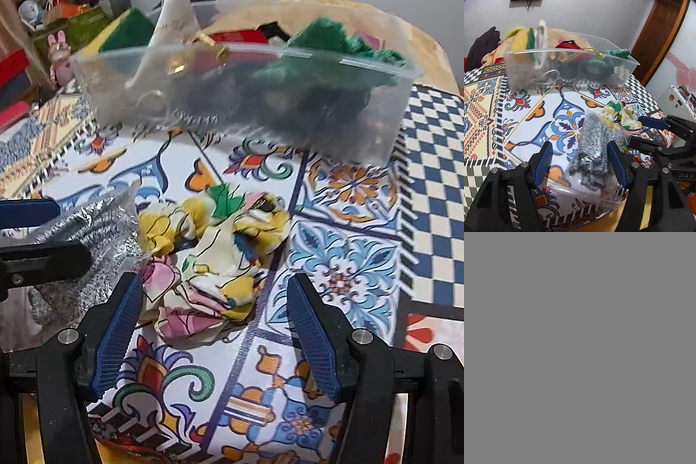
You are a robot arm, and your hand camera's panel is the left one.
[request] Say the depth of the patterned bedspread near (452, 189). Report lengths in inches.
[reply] 6.3 inches
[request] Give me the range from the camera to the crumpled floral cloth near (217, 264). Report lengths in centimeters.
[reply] 12.5 centimeters
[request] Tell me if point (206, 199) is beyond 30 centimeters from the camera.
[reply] no
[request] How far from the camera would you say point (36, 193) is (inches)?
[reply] 8.0 inches
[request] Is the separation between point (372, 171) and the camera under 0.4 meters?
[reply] yes
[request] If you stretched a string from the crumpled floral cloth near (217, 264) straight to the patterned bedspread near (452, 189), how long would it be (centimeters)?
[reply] 17.0 centimeters
